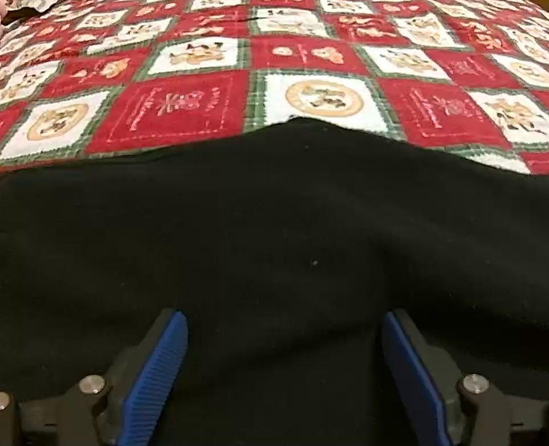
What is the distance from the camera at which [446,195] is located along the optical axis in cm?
13.2

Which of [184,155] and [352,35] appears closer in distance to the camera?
[184,155]

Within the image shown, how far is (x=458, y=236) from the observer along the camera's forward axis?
0.120m

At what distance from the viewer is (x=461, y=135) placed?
0.658ft

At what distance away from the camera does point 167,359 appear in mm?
89

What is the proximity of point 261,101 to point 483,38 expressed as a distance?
14.59 inches

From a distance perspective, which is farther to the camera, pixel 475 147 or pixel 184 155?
pixel 475 147

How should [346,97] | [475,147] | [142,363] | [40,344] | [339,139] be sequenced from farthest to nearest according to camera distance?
1. [346,97]
2. [475,147]
3. [339,139]
4. [40,344]
5. [142,363]

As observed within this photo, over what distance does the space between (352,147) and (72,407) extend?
5.33 inches

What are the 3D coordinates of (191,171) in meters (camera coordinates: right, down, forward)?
(-0.035, -0.021, 0.142)

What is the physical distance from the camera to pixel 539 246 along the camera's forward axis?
11.5 centimetres

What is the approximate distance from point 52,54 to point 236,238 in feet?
1.269

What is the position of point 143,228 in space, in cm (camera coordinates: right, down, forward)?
(-5.0, 0.2, 12.7)

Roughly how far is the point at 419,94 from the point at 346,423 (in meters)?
0.234

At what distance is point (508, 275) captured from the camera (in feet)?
0.349

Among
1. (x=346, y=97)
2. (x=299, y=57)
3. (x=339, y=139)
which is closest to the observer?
(x=339, y=139)

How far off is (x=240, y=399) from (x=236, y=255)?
0.157 feet

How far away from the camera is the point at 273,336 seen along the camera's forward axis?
10.2 cm

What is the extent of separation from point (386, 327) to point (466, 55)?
0.359 metres

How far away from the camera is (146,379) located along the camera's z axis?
0.074m

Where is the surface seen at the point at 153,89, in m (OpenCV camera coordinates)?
(-0.089, -0.098, 0.233)

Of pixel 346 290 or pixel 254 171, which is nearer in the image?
pixel 346 290

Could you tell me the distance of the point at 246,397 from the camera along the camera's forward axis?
9.4 centimetres
